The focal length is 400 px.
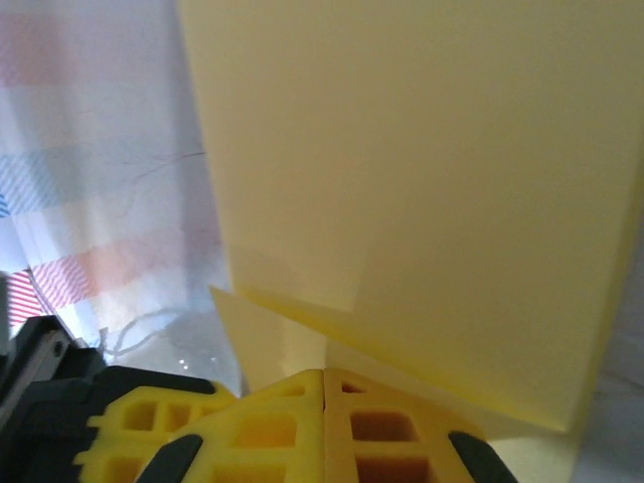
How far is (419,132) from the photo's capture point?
65mm

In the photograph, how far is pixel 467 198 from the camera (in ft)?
0.21

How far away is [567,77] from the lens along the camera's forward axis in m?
0.05

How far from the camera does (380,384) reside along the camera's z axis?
81mm

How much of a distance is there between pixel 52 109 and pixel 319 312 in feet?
0.68

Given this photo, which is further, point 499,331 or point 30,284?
point 30,284

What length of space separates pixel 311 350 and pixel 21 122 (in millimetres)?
303

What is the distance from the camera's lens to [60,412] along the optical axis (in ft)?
0.39

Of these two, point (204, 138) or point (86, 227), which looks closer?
point (204, 138)

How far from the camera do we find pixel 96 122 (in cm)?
17.3

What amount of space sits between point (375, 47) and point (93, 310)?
0.33 meters

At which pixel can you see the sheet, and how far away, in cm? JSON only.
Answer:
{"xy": [433, 181], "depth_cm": 6.6}

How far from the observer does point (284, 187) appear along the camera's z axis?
0.10 m

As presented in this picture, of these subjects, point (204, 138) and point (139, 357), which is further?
point (139, 357)

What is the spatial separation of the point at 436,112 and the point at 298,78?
0.03m

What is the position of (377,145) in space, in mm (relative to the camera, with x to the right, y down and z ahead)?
(11, -18, 72)

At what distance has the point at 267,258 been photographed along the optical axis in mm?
110

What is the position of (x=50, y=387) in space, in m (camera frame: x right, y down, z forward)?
(-0.086, 0.046, 0.126)
